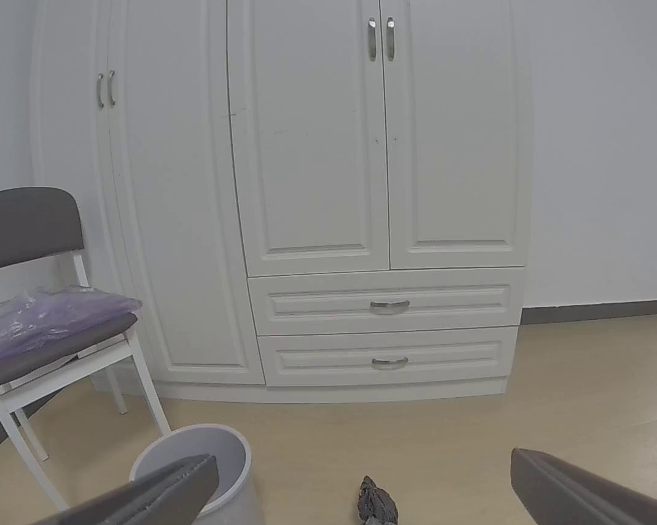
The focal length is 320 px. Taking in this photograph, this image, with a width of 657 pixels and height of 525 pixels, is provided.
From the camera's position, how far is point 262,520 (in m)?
0.517

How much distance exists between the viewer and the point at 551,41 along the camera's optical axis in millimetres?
1094

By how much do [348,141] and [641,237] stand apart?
1.667 m

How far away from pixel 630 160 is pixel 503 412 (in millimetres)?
1424

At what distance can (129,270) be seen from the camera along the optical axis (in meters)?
0.924

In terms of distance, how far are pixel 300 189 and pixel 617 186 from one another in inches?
61.08

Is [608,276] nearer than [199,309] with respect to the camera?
No

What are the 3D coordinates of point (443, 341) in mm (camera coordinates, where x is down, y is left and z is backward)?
(231, -340, -873)

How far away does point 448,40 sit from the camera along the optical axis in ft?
2.263

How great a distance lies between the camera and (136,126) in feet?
2.683

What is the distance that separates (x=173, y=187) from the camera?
849 mm

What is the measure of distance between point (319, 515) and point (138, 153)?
41.52 inches

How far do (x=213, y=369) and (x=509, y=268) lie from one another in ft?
3.175

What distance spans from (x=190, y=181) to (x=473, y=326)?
90.3 cm

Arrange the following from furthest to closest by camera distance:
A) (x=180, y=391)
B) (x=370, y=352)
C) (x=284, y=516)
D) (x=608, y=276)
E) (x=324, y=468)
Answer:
(x=608, y=276) > (x=180, y=391) > (x=370, y=352) > (x=324, y=468) > (x=284, y=516)

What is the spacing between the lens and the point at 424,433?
79.1 cm

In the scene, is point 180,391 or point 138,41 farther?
point 180,391

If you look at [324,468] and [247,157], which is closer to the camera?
[324,468]

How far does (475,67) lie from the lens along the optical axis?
2.291ft

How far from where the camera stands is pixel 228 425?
90.0 cm

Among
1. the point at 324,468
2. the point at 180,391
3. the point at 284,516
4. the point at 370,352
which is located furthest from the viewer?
the point at 180,391

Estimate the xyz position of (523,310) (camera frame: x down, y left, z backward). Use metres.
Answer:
(0.223, -0.967, -1.378)

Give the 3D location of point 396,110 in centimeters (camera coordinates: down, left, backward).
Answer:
(-38.3, -16.4, -74.8)
